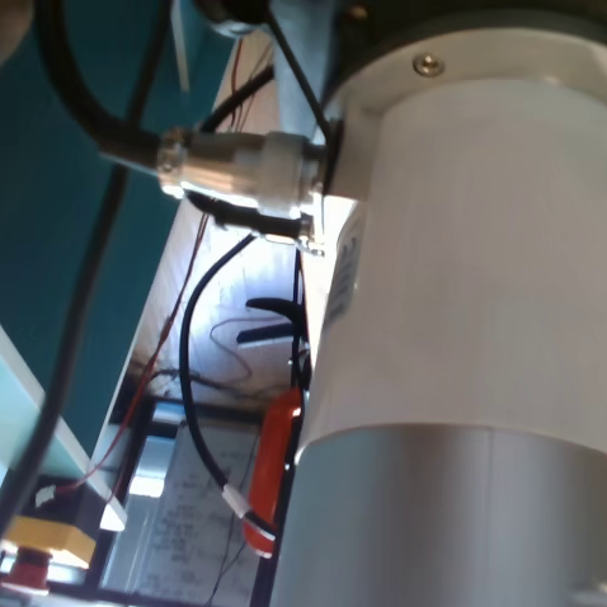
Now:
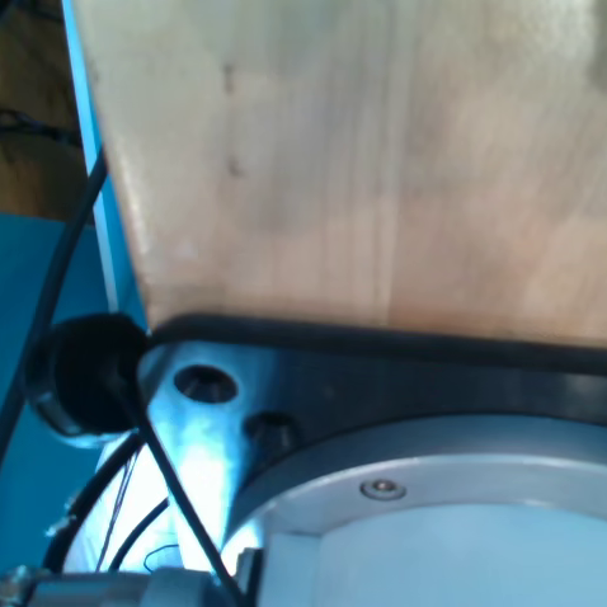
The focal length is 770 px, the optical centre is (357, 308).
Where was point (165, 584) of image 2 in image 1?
[277, 140]
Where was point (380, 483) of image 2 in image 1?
[426, 57]
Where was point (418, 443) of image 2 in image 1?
[455, 14]
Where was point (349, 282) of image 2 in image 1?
out of view
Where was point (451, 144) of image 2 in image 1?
out of view
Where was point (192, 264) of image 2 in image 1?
out of view
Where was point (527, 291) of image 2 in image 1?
out of view
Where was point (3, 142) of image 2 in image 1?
out of view
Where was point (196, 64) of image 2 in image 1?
out of view
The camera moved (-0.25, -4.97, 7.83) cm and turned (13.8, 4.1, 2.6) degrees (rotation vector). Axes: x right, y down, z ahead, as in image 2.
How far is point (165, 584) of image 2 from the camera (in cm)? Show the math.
In image 1: (277, 140)
Lens distortion: small
Corrected for the turn = (277, 140) rotated by (-13.8, -4.1, -2.6) degrees = (220, 332)
Parallax in y = 332 − 584 = -252 px
Pixels from centre = 332 − 308 = 24 px
Depth = (focal length × move down − pixels from centre × move ahead) / parallax = (770 × (-4.97) − 24 × 7.83) / (-252) = (-3826.9 − 187.92) / (-252) = -4014.82 / (-252) = 15.9 cm
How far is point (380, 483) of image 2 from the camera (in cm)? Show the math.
In image 1: (426, 57)
Lens distortion: small
Corrected for the turn = (426, 57) rotated by (-13.8, -4.1, -2.6) degrees = (362, 250)
Parallax in y = 250 − 483 = -233 px
Pixels from centre = 250 − 308 = -58 px
Depth = (focal length × move down − pixels from centre × move ahead) / parallax = (770 × (-4.97) − (-58) × 7.83) / (-233) = (-3826.9 − (-454.14)) / (-233) = -3372.76 / (-233) = 14.5 cm
